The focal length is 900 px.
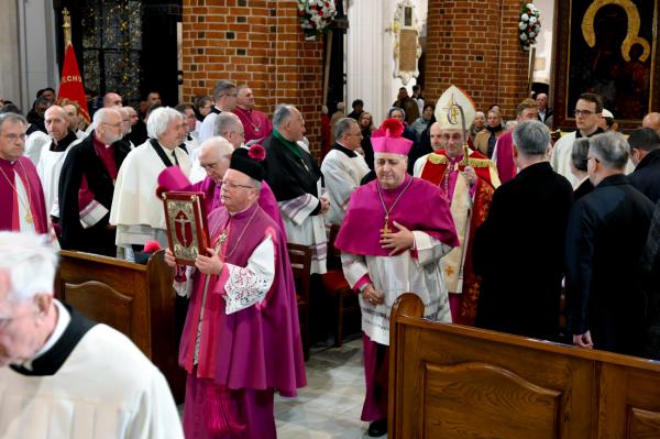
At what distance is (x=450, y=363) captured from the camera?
4.33 m

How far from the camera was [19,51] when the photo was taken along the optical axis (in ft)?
47.0

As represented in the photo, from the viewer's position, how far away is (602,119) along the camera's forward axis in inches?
307

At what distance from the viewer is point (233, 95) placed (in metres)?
8.65

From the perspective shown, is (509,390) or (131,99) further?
(131,99)

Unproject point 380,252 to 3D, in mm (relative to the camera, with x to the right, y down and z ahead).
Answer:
(296, 195, 5301)

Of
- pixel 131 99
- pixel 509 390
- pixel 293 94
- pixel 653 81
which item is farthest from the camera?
pixel 131 99

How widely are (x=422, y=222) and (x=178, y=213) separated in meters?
1.50

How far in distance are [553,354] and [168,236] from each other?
2.06m

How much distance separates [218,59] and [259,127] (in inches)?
30.8

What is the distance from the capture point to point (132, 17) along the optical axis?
18.0 metres

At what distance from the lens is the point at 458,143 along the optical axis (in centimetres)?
637

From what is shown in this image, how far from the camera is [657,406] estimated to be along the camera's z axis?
3668mm

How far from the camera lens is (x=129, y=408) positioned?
7.83 feet

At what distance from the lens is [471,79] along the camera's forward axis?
15539mm

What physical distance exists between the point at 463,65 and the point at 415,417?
11748mm

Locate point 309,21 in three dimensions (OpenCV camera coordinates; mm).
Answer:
(-205, -1997, 9047)

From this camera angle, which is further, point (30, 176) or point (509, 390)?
point (30, 176)

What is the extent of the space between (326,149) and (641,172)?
8442mm

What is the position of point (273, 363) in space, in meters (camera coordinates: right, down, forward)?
(-0.31, 0.79, 4.89)

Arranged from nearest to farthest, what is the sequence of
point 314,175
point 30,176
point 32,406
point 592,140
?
point 32,406 → point 592,140 → point 30,176 → point 314,175

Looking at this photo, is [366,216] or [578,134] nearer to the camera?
[366,216]

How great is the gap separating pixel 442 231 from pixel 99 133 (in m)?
3.03
